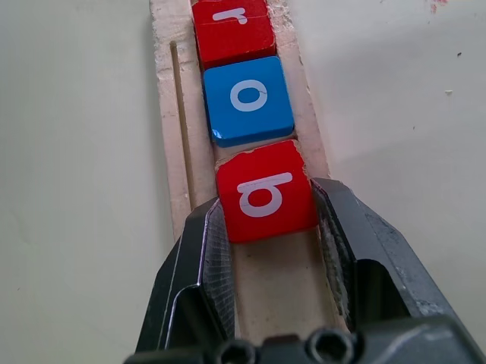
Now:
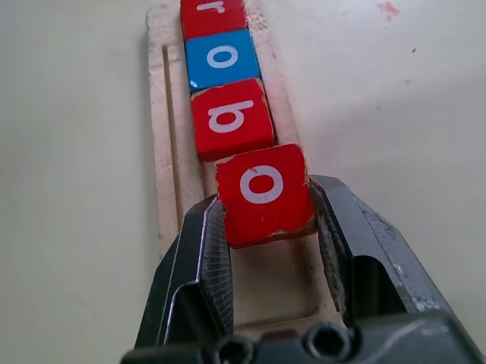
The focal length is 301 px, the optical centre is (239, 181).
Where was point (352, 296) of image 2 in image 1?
on the gripper
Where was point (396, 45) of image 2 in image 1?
[438, 47]
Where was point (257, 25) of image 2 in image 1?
[281, 16]
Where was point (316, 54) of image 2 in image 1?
[346, 57]
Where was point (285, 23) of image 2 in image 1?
[313, 14]
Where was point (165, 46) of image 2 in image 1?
[173, 42]
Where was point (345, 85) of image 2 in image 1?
[377, 98]
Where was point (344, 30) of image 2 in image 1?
[380, 25]
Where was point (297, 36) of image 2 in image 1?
[326, 32]
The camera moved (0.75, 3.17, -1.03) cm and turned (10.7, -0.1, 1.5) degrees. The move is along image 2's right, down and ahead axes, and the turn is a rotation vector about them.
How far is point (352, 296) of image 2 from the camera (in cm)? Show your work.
Match in image 1: it moves with the camera, so can't triangulate
Depth ≈ 6.4 cm
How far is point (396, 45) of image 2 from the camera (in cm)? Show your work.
Match in image 1: (438, 47)
Lens distortion: small
With the camera's turn undone = (438, 47) rotated by (-10.7, 0.1, -1.5) degrees = (424, 105)
Disparity in y = 105 - 45 = 60 px
Pixels from centre = 105 - 181 = -76 px
Depth = (focal length · move down - pixels from centre · move ahead) / disparity = (301 · 3.17 - (-76) · (-1.03)) / 60 = (954.17 - 78.28) / 60 = 875.89 / 60 = 14.6 cm
